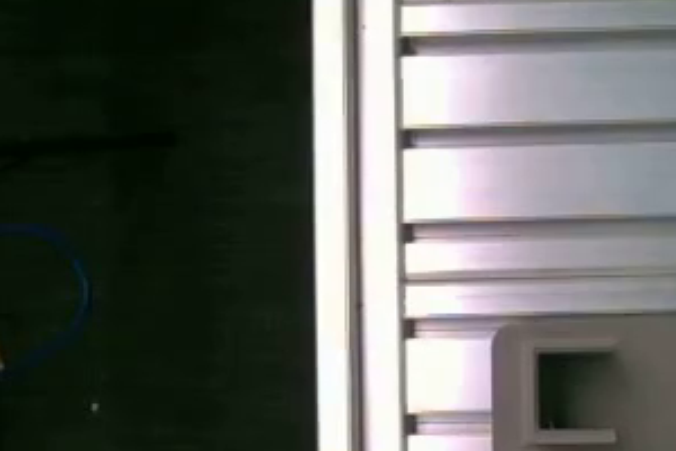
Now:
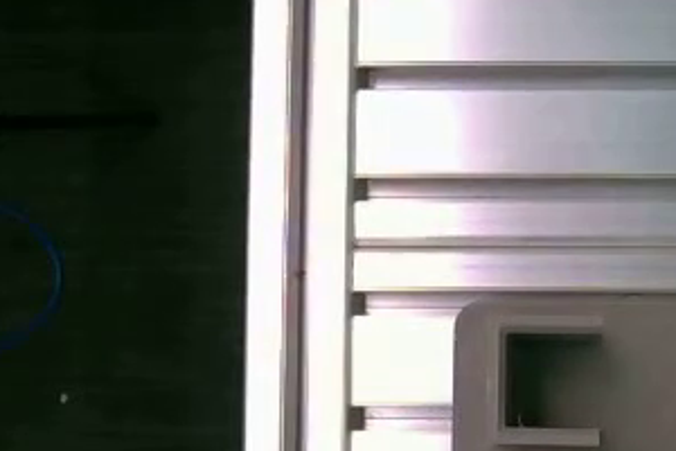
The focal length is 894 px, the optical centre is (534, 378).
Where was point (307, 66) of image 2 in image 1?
[359, 129]
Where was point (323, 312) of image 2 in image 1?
[379, 336]
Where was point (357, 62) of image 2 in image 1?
[402, 125]
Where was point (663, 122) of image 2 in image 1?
[660, 170]
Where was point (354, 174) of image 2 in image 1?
[403, 220]
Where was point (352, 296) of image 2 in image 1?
[404, 322]
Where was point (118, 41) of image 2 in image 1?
[134, 65]
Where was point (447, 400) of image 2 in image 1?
[487, 407]
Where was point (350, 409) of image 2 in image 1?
[405, 417]
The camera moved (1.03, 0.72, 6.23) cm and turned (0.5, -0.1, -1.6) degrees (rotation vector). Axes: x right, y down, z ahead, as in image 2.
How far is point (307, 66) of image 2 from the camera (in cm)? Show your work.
In image 1: (359, 129)
Lens distortion: small
With the camera's turn undone = (359, 129) rotated by (-0.5, 0.1, 1.6) degrees = (368, 133)
Shift in y = 133 - 66 = 67 px
Pixels from centre = 133 - 378 = -245 px
Depth = (focal length * move down - pixels from centre * move ahead) / shift = (894 * 0.72 - (-245) * 6.23) / 67 = (643.68 - (-1526.35)) / 67 = 2170.03 / 67 = 32.4 cm
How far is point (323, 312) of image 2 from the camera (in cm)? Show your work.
In image 1: (379, 336)
Lens distortion: small
With the camera's turn undone = (379, 336) rotated by (-0.5, 0.1, 1.6) degrees = (382, 340)
Shift in x = 382 - 323 = 59 px
Pixels from centre = 382 - 534 = -152 px
Depth = (focal length * move right - pixels from centre * move ahead) / shift = (894 * 1.03 - (-152) * 6.23) / 59 = (920.82 - (-946.96)) / 59 = 1867.78 / 59 = 31.7 cm
